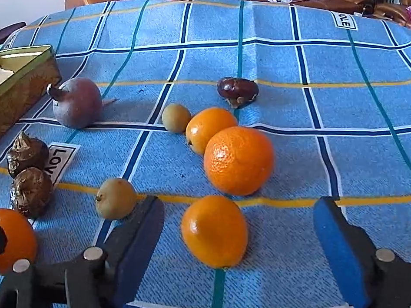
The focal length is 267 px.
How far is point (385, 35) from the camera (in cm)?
33.6
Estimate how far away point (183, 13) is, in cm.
34.7
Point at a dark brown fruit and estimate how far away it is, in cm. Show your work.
Pixel: (238, 90)
Endpoints: (217, 92), (259, 92)
Size in the image = 259 - 217 = 42 px
Physical size ~ 3.9 cm
Distance = focal length * physical size / size in the image = 267 * 3.9 / 42 = 24.8 cm
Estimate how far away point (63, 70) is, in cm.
33.0
